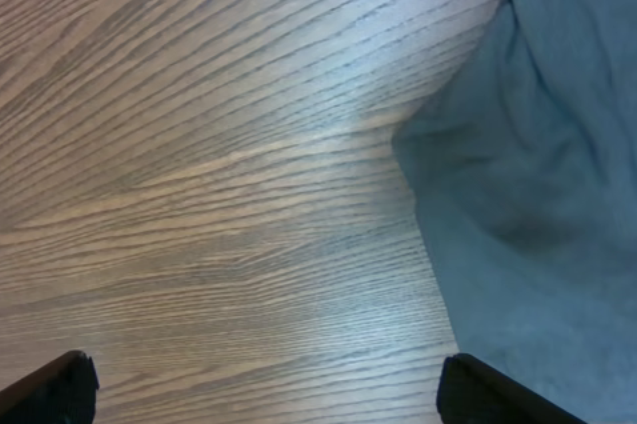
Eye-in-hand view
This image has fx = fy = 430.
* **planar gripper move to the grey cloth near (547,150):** right 0.141 m and up 0.012 m
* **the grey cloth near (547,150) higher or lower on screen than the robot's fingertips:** higher
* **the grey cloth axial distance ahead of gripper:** 0.141 m
